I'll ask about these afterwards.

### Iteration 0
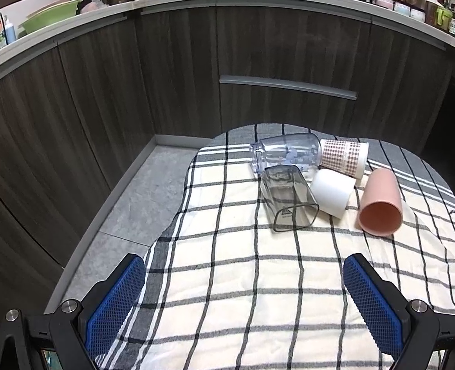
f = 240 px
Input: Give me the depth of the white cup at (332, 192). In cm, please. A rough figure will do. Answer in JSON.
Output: {"value_cm": 33}
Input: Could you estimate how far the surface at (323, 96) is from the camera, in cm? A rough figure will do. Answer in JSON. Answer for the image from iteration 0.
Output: {"value_cm": 90}
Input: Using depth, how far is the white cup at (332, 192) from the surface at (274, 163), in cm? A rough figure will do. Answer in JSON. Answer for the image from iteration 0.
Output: {"value_cm": 11}

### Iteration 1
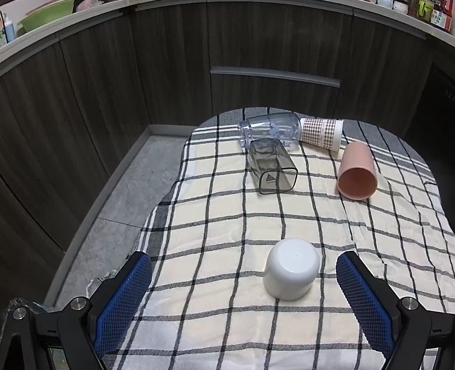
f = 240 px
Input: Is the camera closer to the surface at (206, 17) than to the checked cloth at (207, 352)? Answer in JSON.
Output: {"value": false}
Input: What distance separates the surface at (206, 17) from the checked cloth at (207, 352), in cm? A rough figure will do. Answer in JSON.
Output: {"value_cm": 108}
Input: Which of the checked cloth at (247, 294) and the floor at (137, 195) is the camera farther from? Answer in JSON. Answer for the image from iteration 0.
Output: {"value": "floor"}
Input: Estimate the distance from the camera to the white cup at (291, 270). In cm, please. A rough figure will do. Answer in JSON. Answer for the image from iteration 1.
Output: {"value_cm": 25}
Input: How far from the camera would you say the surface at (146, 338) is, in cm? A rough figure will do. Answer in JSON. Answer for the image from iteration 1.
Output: {"value_cm": 24}
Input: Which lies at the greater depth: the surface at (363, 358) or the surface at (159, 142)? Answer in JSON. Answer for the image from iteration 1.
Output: {"value": "surface at (159, 142)"}
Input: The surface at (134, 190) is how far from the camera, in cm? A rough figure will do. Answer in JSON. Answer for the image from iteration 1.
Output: {"value_cm": 110}
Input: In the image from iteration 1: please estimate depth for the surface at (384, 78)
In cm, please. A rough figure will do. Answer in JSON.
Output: {"value_cm": 82}
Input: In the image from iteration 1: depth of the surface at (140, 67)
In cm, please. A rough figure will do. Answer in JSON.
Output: {"value_cm": 106}
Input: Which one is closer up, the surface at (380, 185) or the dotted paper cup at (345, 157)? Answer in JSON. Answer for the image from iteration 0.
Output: {"value": "surface at (380, 185)"}
